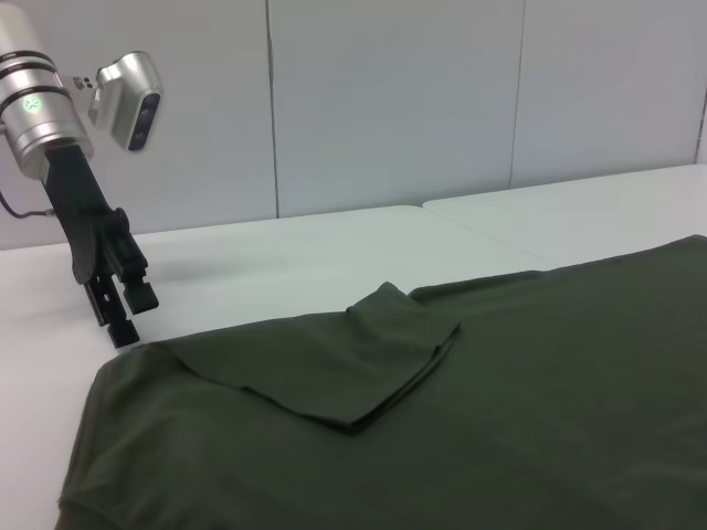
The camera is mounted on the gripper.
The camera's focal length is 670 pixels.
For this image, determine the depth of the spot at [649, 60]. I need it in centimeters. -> Approximately 110.5 cm.
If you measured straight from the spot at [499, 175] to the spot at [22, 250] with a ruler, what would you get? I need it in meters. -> ~0.685 m
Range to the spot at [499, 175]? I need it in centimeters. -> The spot at [499, 175] sits about 106.2 cm away.
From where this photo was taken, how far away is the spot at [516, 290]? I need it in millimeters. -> It's about 651 mm away.
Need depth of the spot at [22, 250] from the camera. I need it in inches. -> Depth: 30.9 in.
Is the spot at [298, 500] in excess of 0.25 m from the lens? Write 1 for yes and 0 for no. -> 1
